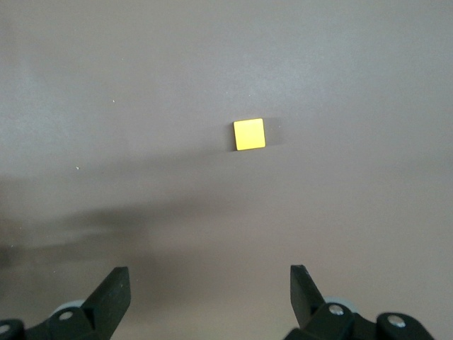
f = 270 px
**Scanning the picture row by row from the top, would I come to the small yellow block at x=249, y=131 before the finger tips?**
Yes.

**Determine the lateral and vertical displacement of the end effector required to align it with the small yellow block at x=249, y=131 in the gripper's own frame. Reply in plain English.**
Move 53 mm right and 92 mm up.

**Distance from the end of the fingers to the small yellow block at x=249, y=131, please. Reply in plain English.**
The small yellow block at x=249, y=131 is 371 mm away.

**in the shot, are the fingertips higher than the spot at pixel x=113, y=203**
No.

